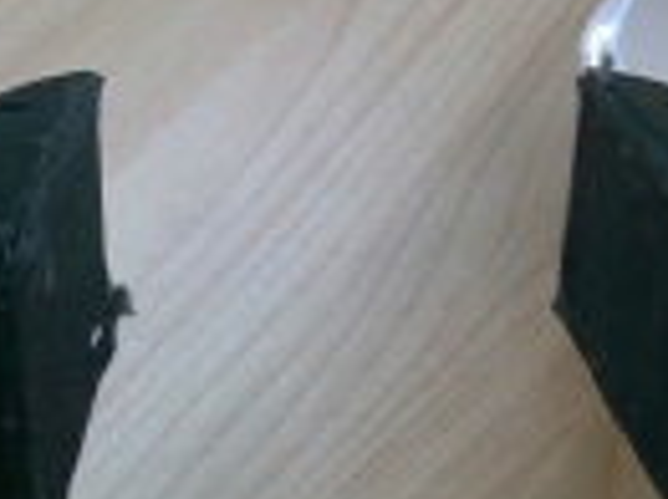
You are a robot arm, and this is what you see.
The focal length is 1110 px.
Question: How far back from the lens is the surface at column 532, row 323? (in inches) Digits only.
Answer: 8.2

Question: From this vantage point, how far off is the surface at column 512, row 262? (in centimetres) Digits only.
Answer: 21.6

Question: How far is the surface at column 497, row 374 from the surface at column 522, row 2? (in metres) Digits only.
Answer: 0.094

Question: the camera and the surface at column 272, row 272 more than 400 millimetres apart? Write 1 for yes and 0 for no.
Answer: 0

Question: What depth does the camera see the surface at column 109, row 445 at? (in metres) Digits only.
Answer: 0.195

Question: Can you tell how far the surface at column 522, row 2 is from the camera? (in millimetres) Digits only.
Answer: 252

